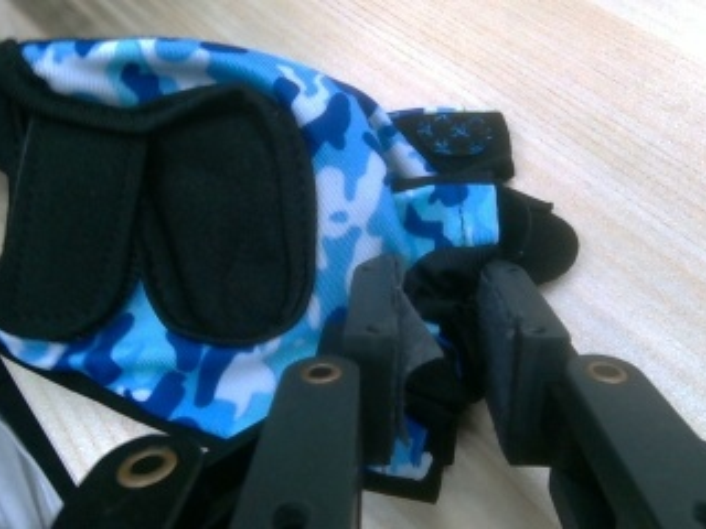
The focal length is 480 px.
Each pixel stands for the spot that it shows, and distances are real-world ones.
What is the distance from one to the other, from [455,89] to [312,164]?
2.23 inches

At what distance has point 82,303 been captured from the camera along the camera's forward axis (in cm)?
11.5

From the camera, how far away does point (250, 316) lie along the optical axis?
0.112 metres

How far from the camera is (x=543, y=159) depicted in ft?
0.403

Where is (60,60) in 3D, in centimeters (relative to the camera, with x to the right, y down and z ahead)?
(-6.5, -4.6, 11.3)

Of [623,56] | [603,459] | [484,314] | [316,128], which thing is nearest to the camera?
[603,459]

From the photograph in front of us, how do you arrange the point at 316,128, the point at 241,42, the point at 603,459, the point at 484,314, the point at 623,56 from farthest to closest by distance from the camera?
the point at 241,42
the point at 623,56
the point at 316,128
the point at 484,314
the point at 603,459

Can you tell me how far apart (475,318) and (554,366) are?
0.90 inches

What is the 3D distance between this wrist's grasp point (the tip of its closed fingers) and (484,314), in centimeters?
2.7

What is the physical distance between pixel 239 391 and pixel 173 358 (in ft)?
0.089

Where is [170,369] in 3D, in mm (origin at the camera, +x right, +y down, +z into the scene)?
(-41, 24, 112)

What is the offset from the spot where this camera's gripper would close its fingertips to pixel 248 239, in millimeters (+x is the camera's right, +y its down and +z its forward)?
(-41, -12, 1)

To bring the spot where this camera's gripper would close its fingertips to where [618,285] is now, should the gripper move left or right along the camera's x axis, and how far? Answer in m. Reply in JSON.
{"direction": "right", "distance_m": 0.045}

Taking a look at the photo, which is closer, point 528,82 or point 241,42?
point 528,82

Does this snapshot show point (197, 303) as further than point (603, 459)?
Yes

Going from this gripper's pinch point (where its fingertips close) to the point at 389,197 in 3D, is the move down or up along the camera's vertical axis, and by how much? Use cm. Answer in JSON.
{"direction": "up", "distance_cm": 2.0}

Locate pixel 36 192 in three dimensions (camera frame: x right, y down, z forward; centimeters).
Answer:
(-7.3, -1.7, 11.6)

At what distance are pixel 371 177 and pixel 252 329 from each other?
4.3cm

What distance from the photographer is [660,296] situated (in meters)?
0.104

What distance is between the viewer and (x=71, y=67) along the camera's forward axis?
4.41 inches

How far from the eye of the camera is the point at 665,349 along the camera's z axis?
0.100m

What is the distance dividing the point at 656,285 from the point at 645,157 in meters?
0.035

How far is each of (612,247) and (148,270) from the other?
0.110m

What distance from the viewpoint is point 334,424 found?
0.184ft

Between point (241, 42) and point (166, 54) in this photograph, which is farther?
point (241, 42)

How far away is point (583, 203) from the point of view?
11.6 centimetres

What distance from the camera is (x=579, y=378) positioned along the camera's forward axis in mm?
63
